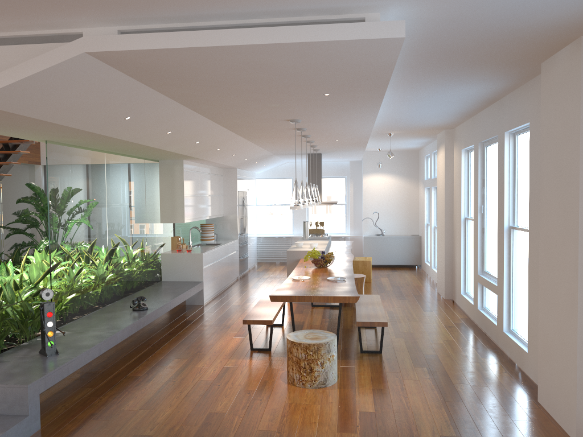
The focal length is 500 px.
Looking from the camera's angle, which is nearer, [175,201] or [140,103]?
[140,103]

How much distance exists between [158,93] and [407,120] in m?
4.01

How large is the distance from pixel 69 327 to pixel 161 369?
1078mm

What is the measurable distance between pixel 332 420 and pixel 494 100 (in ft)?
12.6

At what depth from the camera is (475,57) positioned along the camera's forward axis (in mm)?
3780

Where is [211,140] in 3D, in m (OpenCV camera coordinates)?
(-1.05, -1.02, 6.63)

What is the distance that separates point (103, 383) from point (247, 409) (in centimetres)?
150

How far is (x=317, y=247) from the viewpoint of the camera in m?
8.28

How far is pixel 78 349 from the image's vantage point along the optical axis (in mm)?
4404

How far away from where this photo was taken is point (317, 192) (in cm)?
918

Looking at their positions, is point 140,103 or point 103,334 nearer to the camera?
point 140,103

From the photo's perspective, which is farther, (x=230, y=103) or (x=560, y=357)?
(x=230, y=103)

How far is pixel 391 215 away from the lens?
1199 centimetres

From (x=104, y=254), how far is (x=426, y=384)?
13.0 ft

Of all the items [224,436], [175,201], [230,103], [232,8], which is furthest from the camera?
[175,201]

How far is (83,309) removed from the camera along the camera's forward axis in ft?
18.5

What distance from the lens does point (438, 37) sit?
10.8 feet

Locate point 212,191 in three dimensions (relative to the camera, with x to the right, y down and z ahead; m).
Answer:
(-1.48, -0.51, 9.48)

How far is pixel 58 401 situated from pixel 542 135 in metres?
4.48

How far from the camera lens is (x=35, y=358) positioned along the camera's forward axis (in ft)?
13.7

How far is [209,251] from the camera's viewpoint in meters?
8.21

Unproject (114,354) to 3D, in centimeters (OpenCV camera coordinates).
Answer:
(-191, 147, 544)

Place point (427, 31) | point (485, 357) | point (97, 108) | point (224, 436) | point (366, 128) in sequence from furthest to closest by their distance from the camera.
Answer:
point (366, 128), point (485, 357), point (97, 108), point (224, 436), point (427, 31)
